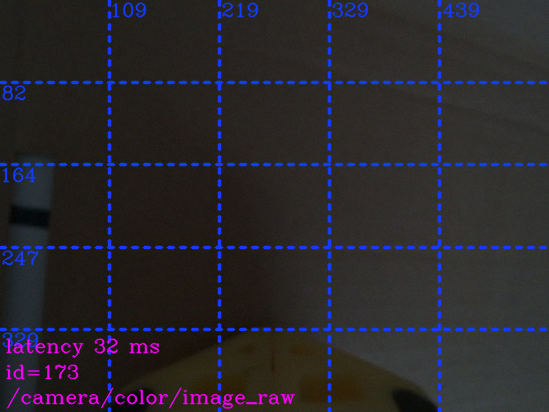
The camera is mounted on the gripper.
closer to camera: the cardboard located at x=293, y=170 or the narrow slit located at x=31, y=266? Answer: narrow slit
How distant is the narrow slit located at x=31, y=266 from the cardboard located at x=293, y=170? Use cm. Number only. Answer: 6.2
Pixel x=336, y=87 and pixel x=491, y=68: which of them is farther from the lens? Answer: pixel x=491, y=68
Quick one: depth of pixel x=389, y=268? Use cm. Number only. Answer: 11.1
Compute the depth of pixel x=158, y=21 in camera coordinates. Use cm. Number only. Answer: 8.1
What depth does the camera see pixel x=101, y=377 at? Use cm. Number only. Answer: 8.1
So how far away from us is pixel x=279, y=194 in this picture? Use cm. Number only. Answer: 9.5
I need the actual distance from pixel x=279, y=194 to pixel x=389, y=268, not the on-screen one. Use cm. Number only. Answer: 4.1
